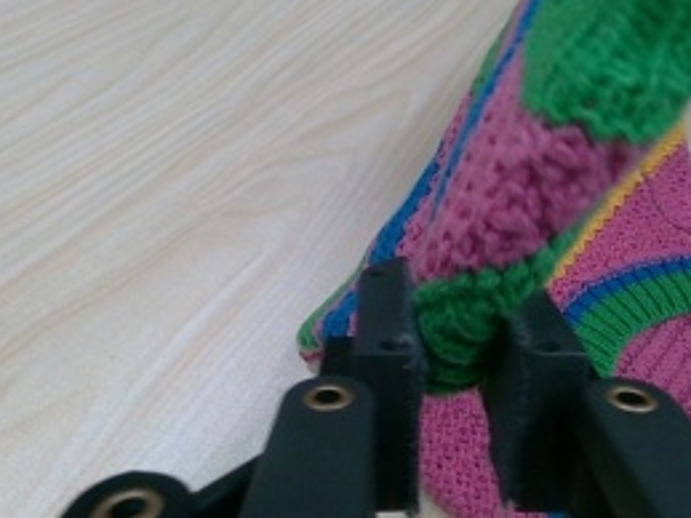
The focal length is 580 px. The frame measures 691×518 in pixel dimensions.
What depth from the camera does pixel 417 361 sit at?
82 mm

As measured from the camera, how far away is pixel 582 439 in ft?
0.229

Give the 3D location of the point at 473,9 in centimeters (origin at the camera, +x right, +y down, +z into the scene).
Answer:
(8.0, -15.5, 35.6)

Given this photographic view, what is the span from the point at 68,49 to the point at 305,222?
0.175m

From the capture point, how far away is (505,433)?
0.263 ft

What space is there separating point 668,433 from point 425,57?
283mm

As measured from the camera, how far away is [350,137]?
0.861 ft

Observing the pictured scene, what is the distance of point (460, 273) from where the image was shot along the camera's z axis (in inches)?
3.33

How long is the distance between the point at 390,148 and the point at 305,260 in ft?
0.253

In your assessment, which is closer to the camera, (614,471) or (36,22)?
(614,471)

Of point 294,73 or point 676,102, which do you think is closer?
point 676,102

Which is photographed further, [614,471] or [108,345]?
[108,345]

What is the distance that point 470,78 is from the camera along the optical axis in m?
0.301

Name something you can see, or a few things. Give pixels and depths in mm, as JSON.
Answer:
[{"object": "hat", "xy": [684, 337], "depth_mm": 187}]

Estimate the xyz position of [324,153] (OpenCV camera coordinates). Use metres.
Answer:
(-0.009, -0.046, 0.254)

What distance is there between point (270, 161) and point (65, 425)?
0.129m

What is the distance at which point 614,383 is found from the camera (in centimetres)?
7.2

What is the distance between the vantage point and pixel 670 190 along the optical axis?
23.0 centimetres
